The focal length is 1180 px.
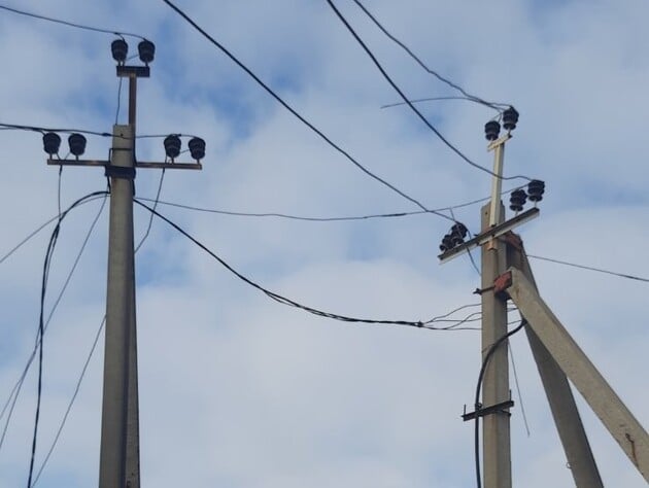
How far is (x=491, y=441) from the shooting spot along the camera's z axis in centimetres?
1257

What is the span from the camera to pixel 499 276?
13414 mm

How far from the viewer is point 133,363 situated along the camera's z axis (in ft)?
38.1

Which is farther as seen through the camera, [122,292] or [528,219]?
[528,219]

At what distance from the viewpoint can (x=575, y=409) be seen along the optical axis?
12922mm

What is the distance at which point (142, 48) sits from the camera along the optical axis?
13.1 metres

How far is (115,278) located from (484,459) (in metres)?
4.32

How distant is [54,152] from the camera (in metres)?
12.6

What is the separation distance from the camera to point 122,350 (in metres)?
11.1

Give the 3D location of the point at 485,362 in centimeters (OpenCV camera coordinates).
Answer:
(177, 131, 1300)

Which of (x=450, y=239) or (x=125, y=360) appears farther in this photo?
(x=450, y=239)

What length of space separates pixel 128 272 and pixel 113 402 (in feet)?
4.78

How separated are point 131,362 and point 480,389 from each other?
3876 millimetres

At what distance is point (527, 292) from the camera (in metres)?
13.0

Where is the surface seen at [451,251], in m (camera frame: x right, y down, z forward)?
(1.52, 0.09, 14.14)

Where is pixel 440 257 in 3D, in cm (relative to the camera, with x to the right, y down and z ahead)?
(140, 17, 1430)

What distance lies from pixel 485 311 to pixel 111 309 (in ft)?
14.3

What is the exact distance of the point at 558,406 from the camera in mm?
12930

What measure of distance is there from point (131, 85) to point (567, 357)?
554cm

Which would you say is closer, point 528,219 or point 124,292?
point 124,292

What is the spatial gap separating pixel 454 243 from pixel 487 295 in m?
0.97
